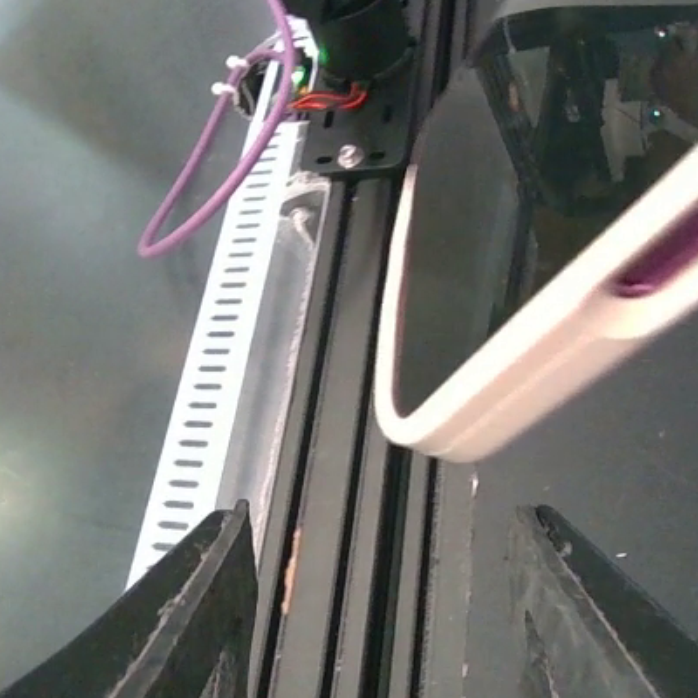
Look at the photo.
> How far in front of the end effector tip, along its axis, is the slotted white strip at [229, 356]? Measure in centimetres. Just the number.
26.8
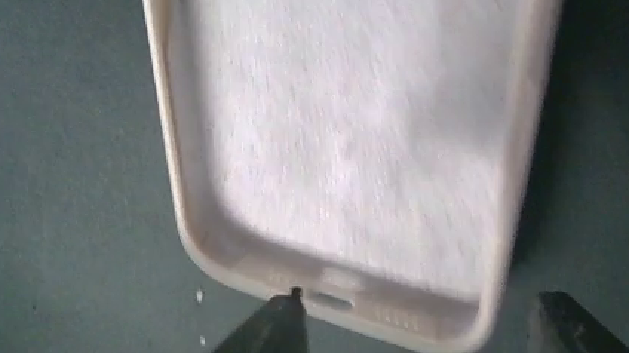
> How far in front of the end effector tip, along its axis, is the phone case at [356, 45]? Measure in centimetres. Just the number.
3.4
